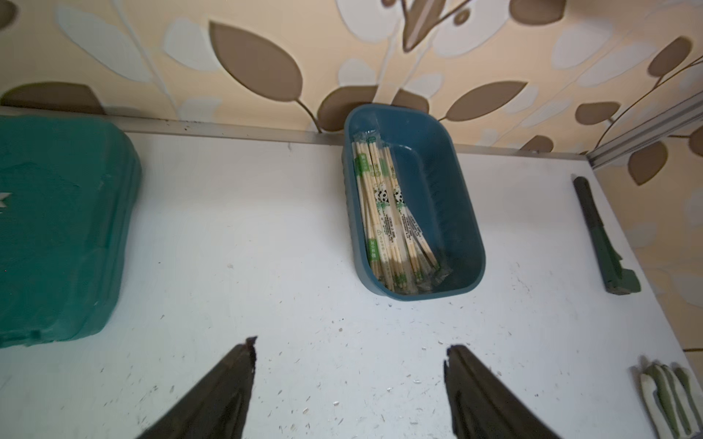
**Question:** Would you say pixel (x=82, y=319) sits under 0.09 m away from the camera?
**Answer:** Nope.

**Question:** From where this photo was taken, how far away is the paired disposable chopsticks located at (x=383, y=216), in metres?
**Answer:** 0.345 m.

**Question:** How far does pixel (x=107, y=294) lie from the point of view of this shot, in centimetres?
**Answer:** 21.9 cm.

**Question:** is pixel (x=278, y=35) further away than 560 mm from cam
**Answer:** Nope.

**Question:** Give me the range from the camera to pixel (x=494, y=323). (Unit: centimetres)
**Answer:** 35.5 cm.

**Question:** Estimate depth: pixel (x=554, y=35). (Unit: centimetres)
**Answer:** 32.2 cm.

